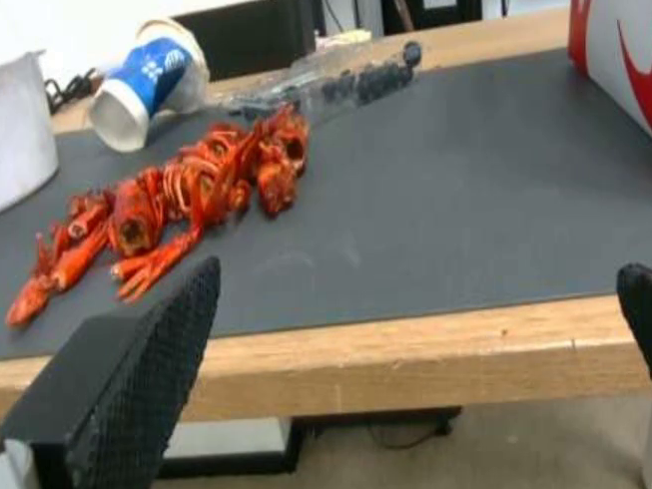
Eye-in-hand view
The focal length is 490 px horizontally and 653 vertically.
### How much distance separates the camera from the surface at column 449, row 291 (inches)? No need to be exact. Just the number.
9

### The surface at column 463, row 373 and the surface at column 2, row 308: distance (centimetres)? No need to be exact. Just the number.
28

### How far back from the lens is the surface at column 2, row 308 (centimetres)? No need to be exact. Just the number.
31

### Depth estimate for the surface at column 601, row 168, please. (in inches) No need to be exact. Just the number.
11

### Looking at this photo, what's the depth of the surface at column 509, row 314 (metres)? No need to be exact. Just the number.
0.20

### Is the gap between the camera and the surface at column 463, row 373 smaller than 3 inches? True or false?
False.

